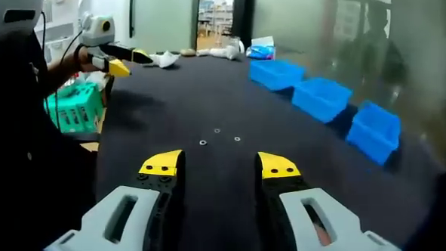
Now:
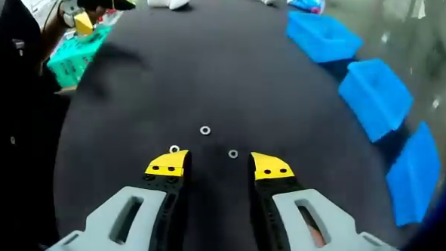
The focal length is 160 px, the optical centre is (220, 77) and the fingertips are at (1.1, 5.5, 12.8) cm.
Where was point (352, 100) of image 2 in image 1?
[303, 104]
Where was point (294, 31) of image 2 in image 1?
[254, 73]
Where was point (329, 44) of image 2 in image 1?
[281, 77]
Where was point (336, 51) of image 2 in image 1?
[287, 80]
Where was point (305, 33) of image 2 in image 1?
[262, 73]
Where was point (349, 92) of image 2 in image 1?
[299, 100]
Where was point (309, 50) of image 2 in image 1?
[267, 84]
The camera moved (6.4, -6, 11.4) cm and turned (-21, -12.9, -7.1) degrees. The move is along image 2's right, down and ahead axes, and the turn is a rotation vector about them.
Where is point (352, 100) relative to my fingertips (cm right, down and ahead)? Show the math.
Same point in image 1: (303, 104)
Lens distortion: significant, but it mostly cancels in the depth
Corrected for the turn = (303, 104) rotated by (21, 12.9, 7.1) degrees = (354, 58)
Parallax in y = 58 - 100 = -42 px
Pixels from centre = 58 - 77 = -19 px
Depth = (focal length * move down - pixels from centre * move ahead) / parallax = (160 * (-6) - (-19) * 11.4) / (-42) = (-960 - (-216.6)) / (-42) = -743.4 / (-42) = 17.7 cm
Right of the camera ≈ 19.6 cm
Down from the camera ≈ 3.4 cm
Offset = (right, down, depth) - fingertips = (19.6, 3.4, 17.7) - (1.1, 5.5, 12.8) = (18.5, -2.1, 4.9) cm
Would the fingertips close on that exact spot? no
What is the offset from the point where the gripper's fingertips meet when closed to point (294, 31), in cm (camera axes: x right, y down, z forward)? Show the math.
Same point in image 1: (254, 73)
Lens distortion: too large to triangulate
Depth by eye ≈ 29.3 cm
Right of the camera ≈ 15.0 cm
Down from the camera ≈ -9.4 cm
Offset = (right, down, depth) - fingertips = (15.0, -9.4, 29.3) - (1.1, 5.5, 12.8) = (13.9, -14.9, 16.5) cm
Would the fingertips close on that exact spot? no
